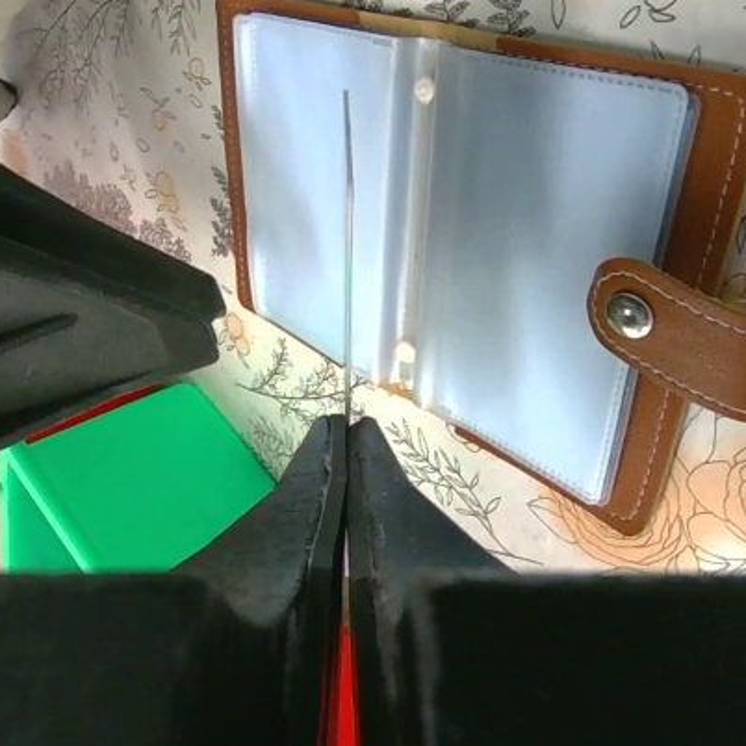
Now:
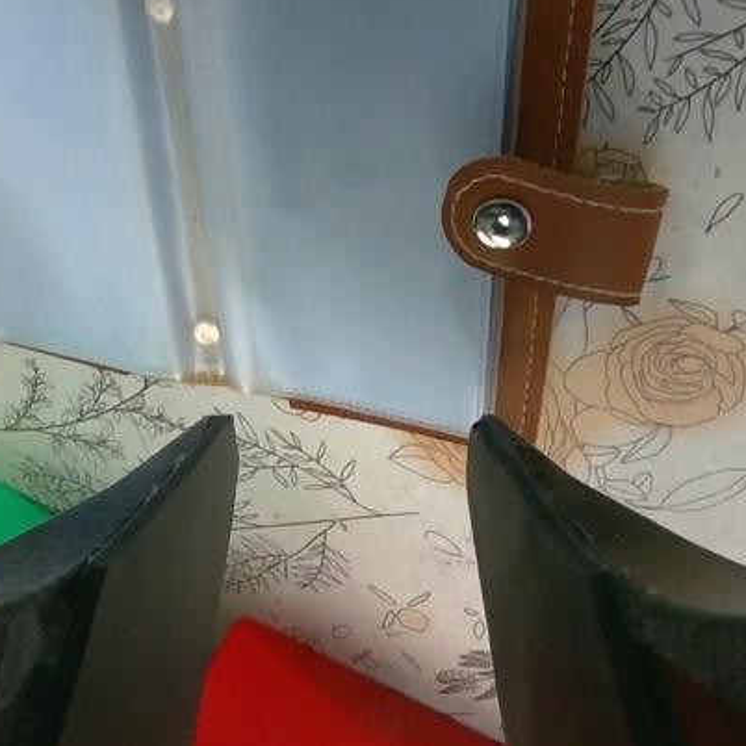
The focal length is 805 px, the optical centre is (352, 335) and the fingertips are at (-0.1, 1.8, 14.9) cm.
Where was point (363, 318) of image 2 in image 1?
[521, 371]
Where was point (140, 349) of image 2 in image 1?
[356, 352]
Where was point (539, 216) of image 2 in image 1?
[660, 317]
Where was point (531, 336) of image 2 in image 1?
[658, 427]
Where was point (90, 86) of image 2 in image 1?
[365, 140]
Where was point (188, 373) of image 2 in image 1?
[385, 381]
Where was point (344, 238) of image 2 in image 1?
[518, 300]
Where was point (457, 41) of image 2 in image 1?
[632, 159]
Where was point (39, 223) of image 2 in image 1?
[308, 234]
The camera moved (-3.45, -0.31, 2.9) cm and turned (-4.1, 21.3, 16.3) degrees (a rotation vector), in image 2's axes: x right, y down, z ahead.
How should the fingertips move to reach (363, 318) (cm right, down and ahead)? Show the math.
Same point in image 1: (521, 371)
Lens distortion: small
Corrected for the turn = (521, 371) rotated by (4.1, -21.3, -16.3) degrees = (217, 307)
Shift in x = 217 - 363 = -146 px
Pixels from centre = 217 - 352 = -135 px
Depth = (focal length × move right - pixels from centre × move ahead) / shift = (805 × (-3.45) - (-135) × 2.9) / (-146) = (-2777.25 - (-391.5)) / (-146) = -2385.75 / (-146) = 16.3 cm
Right of the camera = (x - centre x) × depth / focal length = (363 - 352) × 16.3 / 805 = 0.2 cm
Down from the camera = (y - centre y) × depth / focal length = (318 - 335) × 16.3 / 805 = -0.3 cm
From the fingertips = (right, down, depth) - fingertips = (0.2, -0.3, 16.3) - (-0.1, 1.8, 14.9) = (0.3, -2.1, 1.4) cm
If I closed now, would that point be between the fingertips? no
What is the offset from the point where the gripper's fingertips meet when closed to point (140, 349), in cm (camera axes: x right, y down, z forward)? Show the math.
Same point in image 1: (356, 352)
Lens distortion: small
Corrected for the turn = (356, 352) rotated by (4.1, -21.3, -16.3) degrees = (43, 337)
Shift in x = 43 - 140 = -97 px
Pixels from centre = 43 - 352 = -309 px
Depth = (focal length × move right - pixels from centre × move ahead) / shift = (805 × (-3.45) - (-309) × 2.9) / (-97) = (-2777.25 - (-896.1)) / (-97) = -1881.15 / (-97) = 19.4 cm
Right of the camera = (x - centre x) × depth / focal length = (140 - 352) × 19.4 / 805 = -5.1 cm
Down from the camera = (y - centre y) × depth / focal length = (349 - 335) × 19.4 / 805 = 0.3 cm
From the fingertips = (right, down, depth) - fingertips = (-5.1, 0.3, 19.4) - (-0.1, 1.8, 14.9) = (-5.0, -1.5, 4.5) cm
If I closed now, would that point be between the fingertips? no
